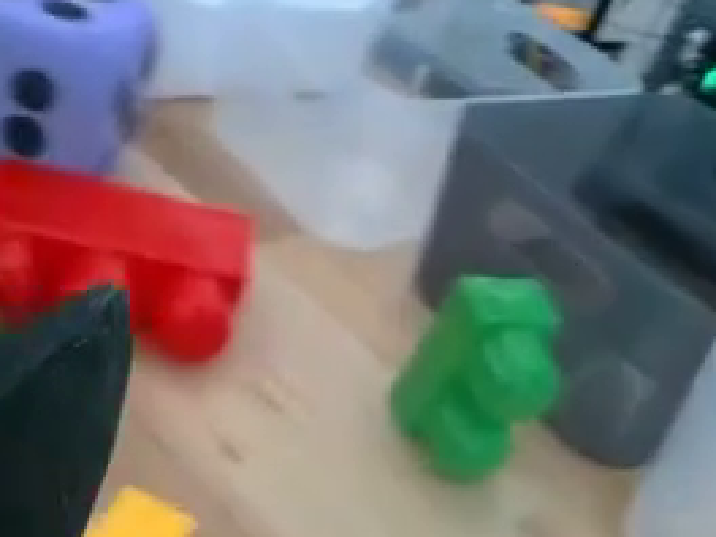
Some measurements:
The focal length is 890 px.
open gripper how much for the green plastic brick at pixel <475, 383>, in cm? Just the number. 4.6
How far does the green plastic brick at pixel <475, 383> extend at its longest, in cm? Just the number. 6.9
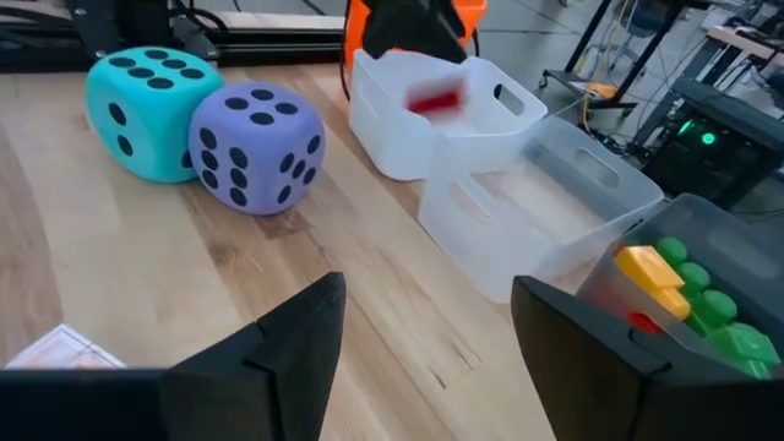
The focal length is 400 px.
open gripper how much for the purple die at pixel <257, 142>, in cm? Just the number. 10.3
